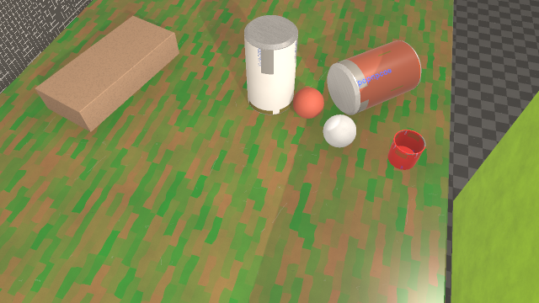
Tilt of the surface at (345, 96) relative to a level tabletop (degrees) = 90
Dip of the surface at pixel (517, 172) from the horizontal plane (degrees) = 90
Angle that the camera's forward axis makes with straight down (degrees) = 36
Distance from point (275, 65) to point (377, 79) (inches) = 5.4
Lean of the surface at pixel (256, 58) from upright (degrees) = 0
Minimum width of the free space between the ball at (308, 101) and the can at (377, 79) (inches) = 0.8
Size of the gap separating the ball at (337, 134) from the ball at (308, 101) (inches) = 0.8
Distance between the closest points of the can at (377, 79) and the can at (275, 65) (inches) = 1.9
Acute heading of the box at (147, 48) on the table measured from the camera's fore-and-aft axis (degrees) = 31
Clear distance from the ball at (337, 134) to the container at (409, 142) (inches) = 1.8
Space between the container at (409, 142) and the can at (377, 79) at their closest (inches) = 2.2
